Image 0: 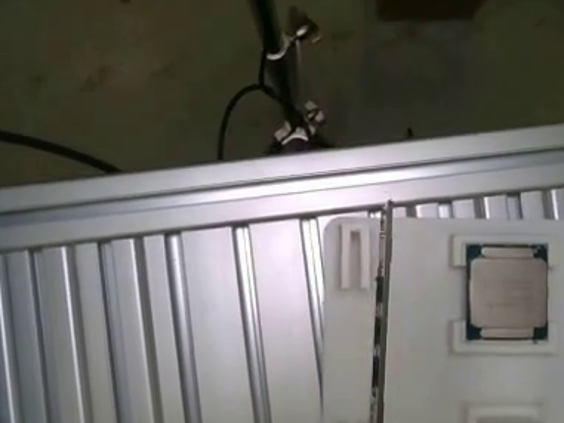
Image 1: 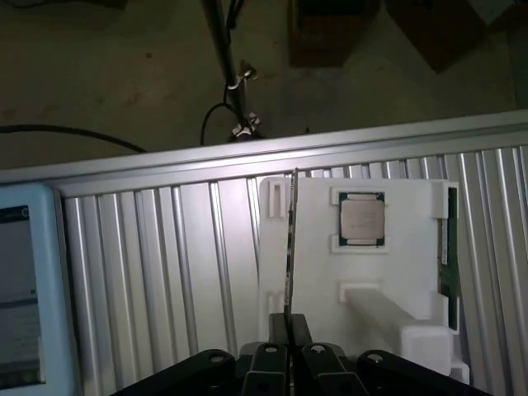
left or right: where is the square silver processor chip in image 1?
right
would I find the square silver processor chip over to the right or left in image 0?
right
